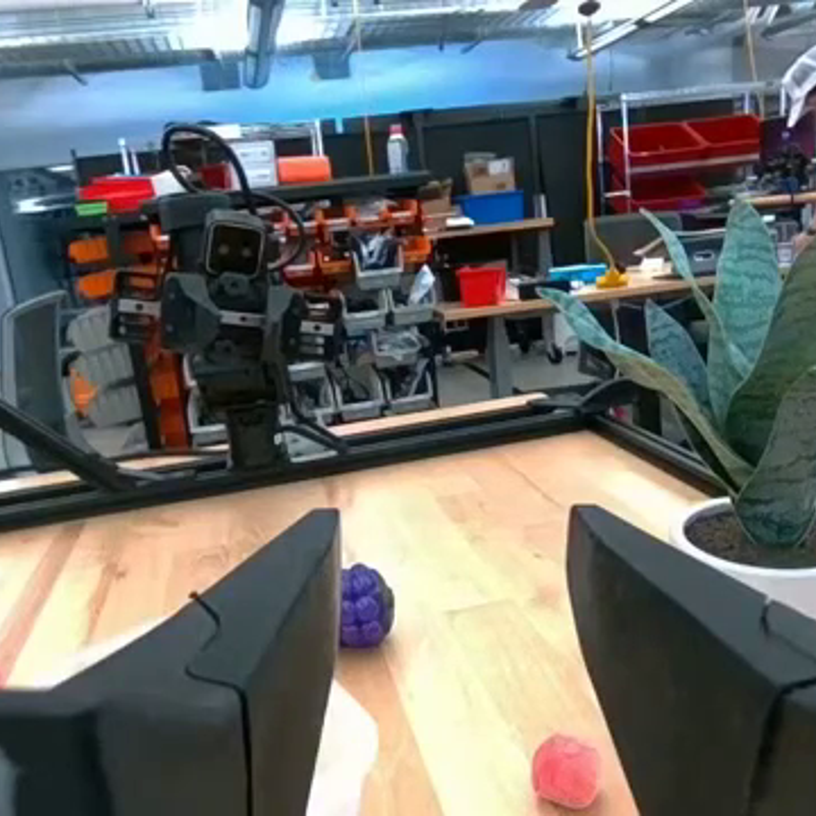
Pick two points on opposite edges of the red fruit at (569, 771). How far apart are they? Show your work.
Real size ≈ 2.8 cm
Edges: (533, 771), (599, 771)
Size in the image = 599 - 533 = 66 px
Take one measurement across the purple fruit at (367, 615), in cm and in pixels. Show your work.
Real size ≈ 4.7 cm
Edges: (367, 567), (367, 647)
Size in the image = 647 - 567 = 80 px
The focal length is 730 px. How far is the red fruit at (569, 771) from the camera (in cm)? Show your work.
Depth = focal length · real size / size in the image = 730 · 2.8 / 66 = 31.0 cm
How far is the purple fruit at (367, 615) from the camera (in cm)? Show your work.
Depth = focal length · real size / size in the image = 730 · 4.7 / 80 = 42.9 cm
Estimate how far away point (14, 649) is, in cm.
49.8
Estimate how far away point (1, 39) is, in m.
4.464
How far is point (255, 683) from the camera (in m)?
0.061
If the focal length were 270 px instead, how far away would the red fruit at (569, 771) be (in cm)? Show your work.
Depth = focal length · real size / size in the image = 270 · 2.8 / 66 = 11.5 cm
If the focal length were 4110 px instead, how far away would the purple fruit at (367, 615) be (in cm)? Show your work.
Depth = focal length · real size / size in the image = 4110 · 4.7 / 80 = 241.5 cm
